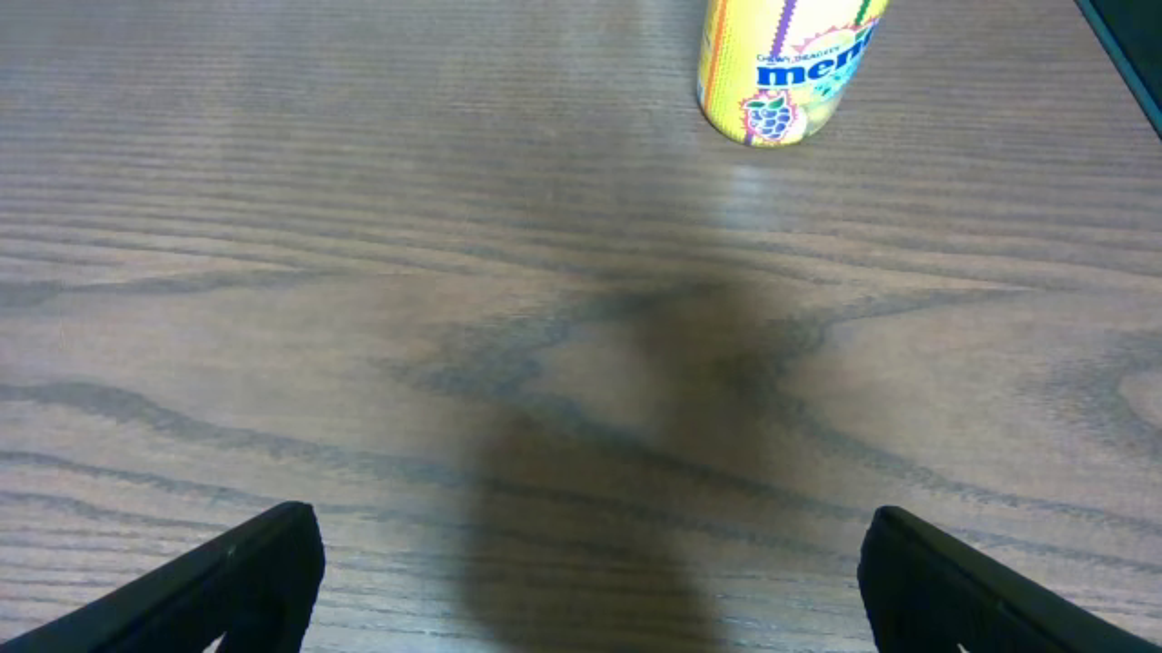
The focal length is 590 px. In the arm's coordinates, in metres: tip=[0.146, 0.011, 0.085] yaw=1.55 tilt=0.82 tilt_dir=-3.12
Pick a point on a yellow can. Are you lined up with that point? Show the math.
Yellow can: pixel (785, 46)
Spot straight below the gripper: (598, 543)
Offset right in the picture ≈ 0.062 m
Offset up in the picture ≈ 0.147 m
Picture right, in the arm's axes = (cos(yaw), sin(yaw)) = (cos(1.55), sin(1.55)) = (0.021, 1.000)
Picture up, in the arm's axes = (-sin(yaw), cos(yaw)) = (-1.000, 0.021)
Move = offset right * picture right + offset up * picture up = 0.062 * (0.021, 1.000) + 0.147 * (-1.000, 0.021) = (-0.146, 0.065) m
New position = tip + move = (0.146, 0.011) + (-0.146, 0.065) = (0.000, 0.076) m
Length of the move = sqrt((-0.146)^2 + 0.065^2) = 0.160 m
Lined up (within 0.02 m)? 0.160 >= 0.02, so no
